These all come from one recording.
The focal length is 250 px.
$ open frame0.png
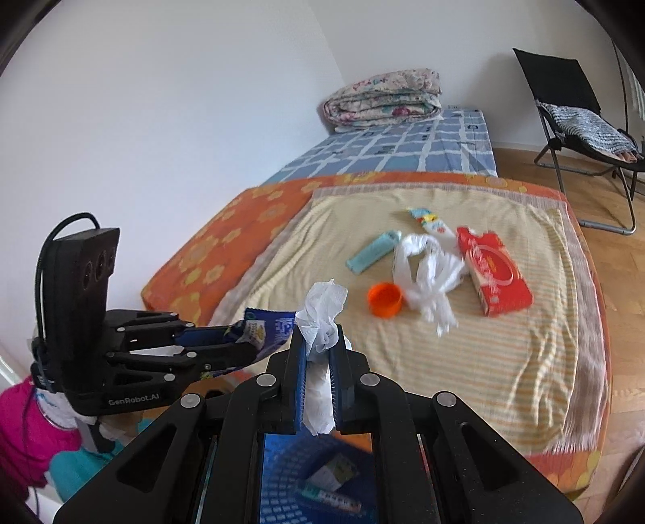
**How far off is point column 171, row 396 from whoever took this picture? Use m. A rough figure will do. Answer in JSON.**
{"result_m": 0.11}

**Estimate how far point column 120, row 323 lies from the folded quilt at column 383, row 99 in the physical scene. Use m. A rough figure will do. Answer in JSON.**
{"result_m": 1.52}

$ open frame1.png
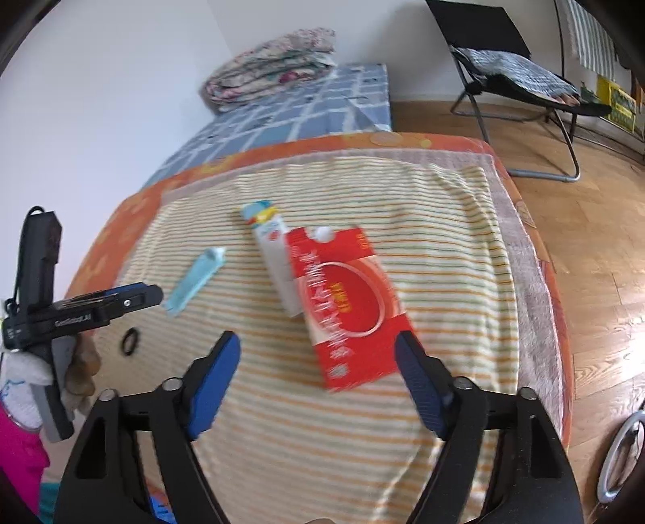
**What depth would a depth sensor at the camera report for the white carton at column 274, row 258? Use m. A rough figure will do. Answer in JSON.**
{"result_m": 0.26}

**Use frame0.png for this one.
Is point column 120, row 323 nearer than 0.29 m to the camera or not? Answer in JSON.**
{"result": true}

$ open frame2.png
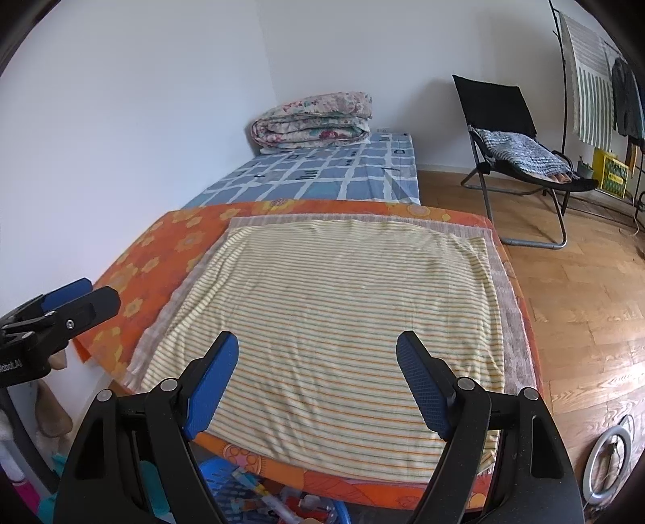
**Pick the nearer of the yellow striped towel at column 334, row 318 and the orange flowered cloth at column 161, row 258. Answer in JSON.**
{"result": "yellow striped towel"}

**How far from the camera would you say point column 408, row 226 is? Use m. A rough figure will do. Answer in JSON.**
{"result_m": 0.51}

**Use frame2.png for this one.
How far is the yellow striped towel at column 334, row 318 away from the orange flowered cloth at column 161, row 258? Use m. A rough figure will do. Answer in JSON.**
{"result_m": 0.55}

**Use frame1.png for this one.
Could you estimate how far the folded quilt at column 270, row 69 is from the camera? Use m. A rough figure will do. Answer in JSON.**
{"result_m": 0.95}

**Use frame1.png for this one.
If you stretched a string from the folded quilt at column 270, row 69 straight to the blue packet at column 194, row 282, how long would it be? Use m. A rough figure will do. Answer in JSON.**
{"result_m": 1.23}

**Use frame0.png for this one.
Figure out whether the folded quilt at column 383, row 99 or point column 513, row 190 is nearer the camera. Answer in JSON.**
{"result": "point column 513, row 190"}

